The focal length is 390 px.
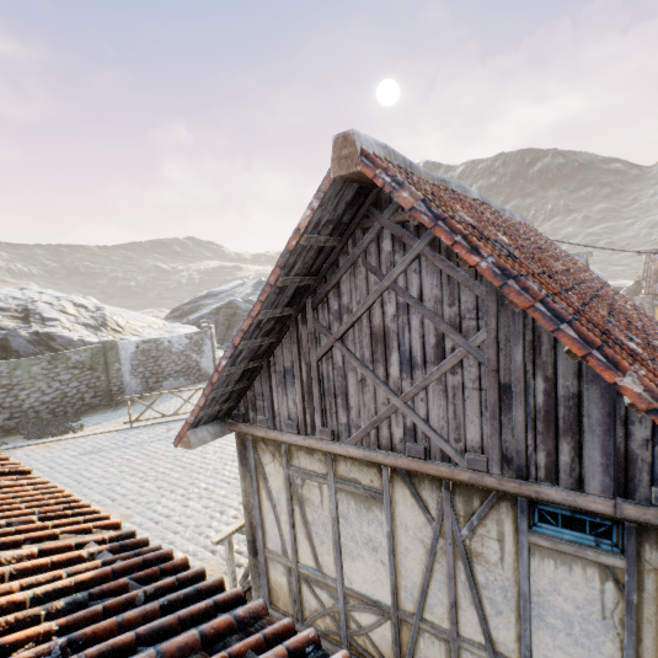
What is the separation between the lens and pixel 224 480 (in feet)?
34.7

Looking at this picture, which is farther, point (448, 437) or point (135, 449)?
point (135, 449)

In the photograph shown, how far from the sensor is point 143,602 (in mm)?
2178

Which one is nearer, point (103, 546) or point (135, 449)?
point (103, 546)

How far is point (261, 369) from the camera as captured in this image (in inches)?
198

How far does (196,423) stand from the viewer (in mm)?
5108

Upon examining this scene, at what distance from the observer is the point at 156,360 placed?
70.9 feet

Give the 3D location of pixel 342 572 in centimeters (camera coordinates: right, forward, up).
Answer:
(18, 500, -312)

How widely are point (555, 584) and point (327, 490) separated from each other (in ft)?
8.39

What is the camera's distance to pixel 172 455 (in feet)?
41.2

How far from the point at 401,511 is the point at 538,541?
1.39 metres

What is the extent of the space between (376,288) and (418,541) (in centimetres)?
282

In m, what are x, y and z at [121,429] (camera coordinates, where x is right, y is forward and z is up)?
(-8.14, 15.55, -3.96)

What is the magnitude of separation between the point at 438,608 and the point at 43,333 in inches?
898

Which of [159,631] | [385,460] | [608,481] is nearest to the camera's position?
[159,631]

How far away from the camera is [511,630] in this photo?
3790 millimetres

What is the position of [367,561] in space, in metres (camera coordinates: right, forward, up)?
(0.47, 4.75, -2.83)

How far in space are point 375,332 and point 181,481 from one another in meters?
9.06

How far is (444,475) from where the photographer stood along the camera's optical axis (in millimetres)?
3676

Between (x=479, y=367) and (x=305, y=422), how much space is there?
2190 millimetres

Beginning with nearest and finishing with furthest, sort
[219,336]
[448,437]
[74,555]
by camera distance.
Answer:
[74,555] < [448,437] < [219,336]

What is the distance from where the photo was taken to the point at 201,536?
812cm

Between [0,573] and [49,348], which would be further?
[49,348]
